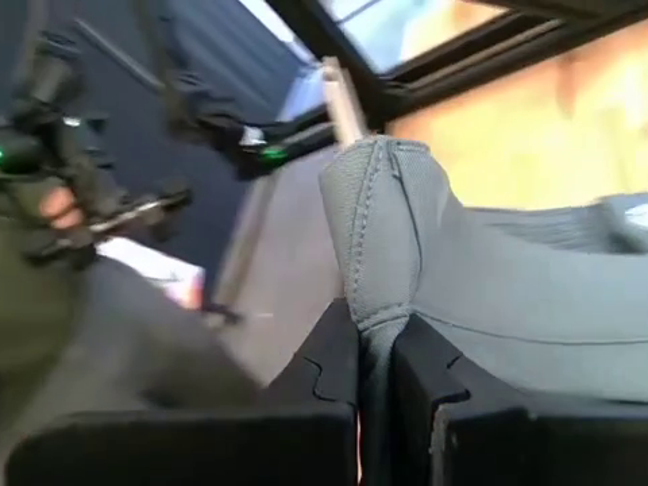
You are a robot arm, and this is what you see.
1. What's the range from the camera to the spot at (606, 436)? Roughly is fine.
Approximately 0.03 metres
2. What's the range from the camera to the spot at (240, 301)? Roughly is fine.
Approximately 2.07 metres
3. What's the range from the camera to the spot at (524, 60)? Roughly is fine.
Approximately 0.41 metres
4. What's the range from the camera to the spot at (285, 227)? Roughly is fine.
Approximately 2.14 metres
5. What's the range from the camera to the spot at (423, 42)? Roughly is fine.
Approximately 0.53 metres
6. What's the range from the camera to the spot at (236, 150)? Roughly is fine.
Approximately 0.65 metres
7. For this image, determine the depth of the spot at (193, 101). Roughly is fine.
Approximately 0.59 metres
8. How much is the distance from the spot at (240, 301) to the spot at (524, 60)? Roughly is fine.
Approximately 1.82 metres
